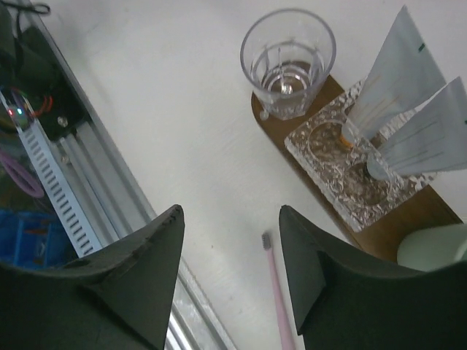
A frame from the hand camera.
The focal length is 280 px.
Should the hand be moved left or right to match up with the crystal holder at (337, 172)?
Right
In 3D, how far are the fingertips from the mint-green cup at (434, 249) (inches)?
Roughly 6.2 in
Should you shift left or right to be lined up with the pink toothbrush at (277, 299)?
Right
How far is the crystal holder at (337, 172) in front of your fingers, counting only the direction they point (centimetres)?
Roughly 7.2 cm
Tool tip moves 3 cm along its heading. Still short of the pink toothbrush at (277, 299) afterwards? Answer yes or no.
No
